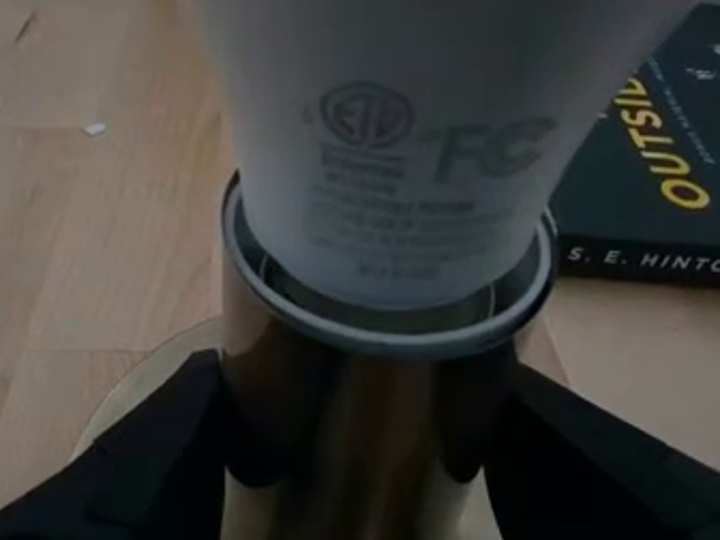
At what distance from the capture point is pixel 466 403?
8.3 cm

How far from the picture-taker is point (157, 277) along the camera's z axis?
0.621ft

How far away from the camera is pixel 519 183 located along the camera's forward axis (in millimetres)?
64

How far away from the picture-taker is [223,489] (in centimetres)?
9.4

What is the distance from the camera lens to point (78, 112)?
9.72 inches

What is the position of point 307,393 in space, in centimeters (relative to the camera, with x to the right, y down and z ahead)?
(-0.6, 1.4, 7.9)

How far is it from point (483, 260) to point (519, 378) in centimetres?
3.1

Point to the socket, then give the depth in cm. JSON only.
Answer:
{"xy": [361, 498], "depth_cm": 9.0}

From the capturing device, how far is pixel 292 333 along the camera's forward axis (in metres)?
0.074

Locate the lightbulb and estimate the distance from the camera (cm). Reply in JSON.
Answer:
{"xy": [425, 69], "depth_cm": 5.0}

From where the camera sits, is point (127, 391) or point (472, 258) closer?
point (472, 258)

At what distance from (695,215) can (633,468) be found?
159 mm

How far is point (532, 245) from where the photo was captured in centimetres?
8.2

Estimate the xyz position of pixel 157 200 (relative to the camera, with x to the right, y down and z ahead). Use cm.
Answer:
(-6.5, -2.2, 21.5)

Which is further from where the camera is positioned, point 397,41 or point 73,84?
point 73,84

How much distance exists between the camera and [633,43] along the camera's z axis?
54mm

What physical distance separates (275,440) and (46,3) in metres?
0.305

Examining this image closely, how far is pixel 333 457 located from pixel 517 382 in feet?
0.090

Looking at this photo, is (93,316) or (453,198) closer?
(453,198)
